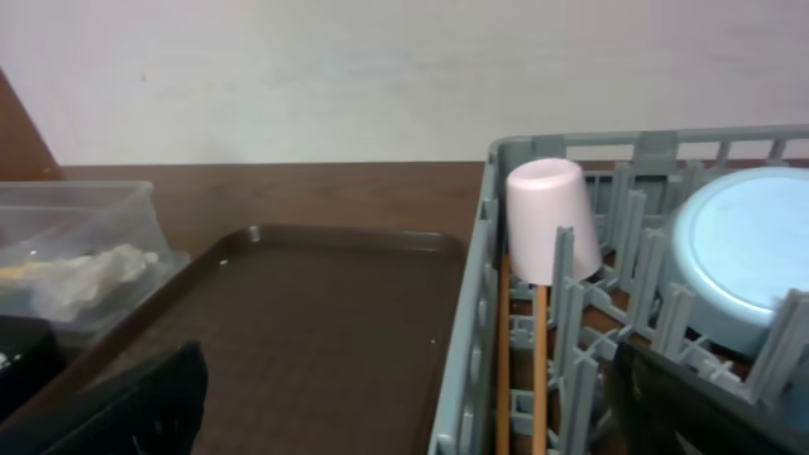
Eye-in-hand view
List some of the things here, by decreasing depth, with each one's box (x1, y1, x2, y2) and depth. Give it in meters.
- clear plastic container: [0, 182, 187, 348], 0.470 m
- brown tray: [15, 225, 465, 454], 0.343 m
- pink cup: [507, 158, 602, 286], 0.306 m
- gray plastic dish rack: [429, 125, 809, 455], 0.305 m
- wooden chopstick: [532, 286, 549, 455], 0.265 m
- wooden chopstick: [496, 254, 511, 455], 0.251 m
- light blue bowl: [660, 167, 809, 356], 0.238 m

